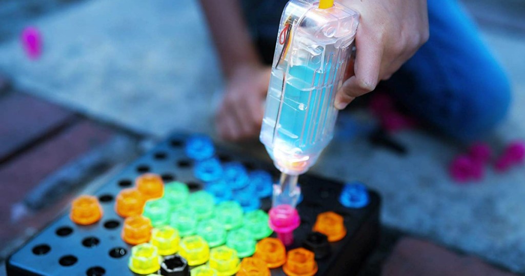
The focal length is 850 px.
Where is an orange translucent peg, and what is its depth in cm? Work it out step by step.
Location: (270, 252)
Endpoints: (257, 242), (285, 261)
Size in the image = sqrt((285 - 257)^2 + (261 - 242)^2) = 34 px
True size: about 2.3 cm
Depth = focal length * true size / size in the image = 850 * 2.3 / 34 = 57.5 cm
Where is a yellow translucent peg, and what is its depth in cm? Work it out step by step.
Location: (144, 259)
Endpoints: (130, 256), (160, 262)
Size in the image = sqrt((160 - 130)^2 + (262 - 256)^2) = 31 px
True size: about 2.0 cm
Depth = focal length * true size / size in the image = 850 * 2.0 / 31 = 54.8 cm
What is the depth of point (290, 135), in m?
0.549
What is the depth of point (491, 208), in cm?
79.1
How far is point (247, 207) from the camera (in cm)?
64.5
